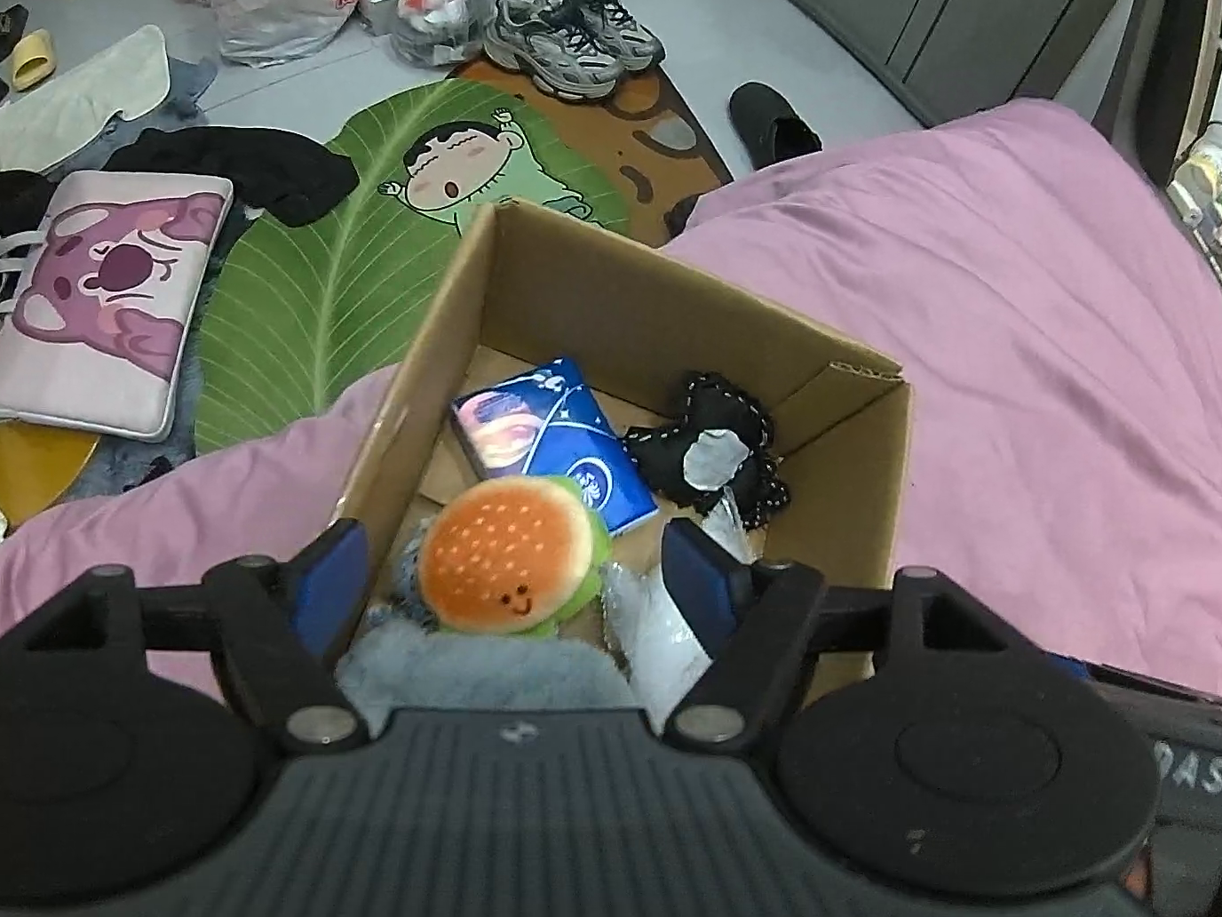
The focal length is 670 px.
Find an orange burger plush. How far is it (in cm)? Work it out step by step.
Location: (510, 555)
Edges: (416, 553), (610, 557)
Size in the image = √((610 - 416)² + (557 - 553)²) = 194 px
Physical size ≈ 5.7 cm
Distance = focal length × physical size / size in the image = 670 × 5.7 / 194 = 19.7 cm
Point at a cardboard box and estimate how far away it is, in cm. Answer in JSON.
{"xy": [887, 456], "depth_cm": 17.4}
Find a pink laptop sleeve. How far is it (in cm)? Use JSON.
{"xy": [106, 305], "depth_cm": 64.6}
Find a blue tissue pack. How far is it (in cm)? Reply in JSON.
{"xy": [567, 447], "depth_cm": 22.5}
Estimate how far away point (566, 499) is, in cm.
19.0
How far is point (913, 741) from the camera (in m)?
0.05
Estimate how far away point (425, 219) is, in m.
0.82
